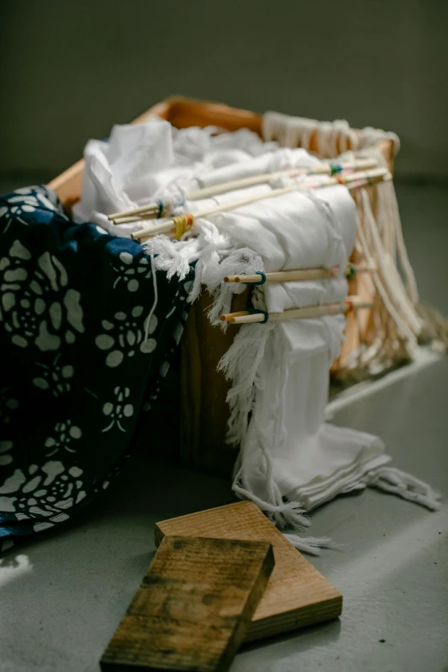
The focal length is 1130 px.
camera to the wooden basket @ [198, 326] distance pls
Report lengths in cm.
Depth: 105.9cm.
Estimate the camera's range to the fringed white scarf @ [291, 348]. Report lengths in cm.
Around 104.7cm.
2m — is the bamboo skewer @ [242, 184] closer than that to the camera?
Yes
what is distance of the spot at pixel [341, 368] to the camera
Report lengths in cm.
It's about 131.2cm away.
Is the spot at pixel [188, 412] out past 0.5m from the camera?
Yes
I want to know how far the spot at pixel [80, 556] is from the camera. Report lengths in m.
Somewhere near 0.995m.
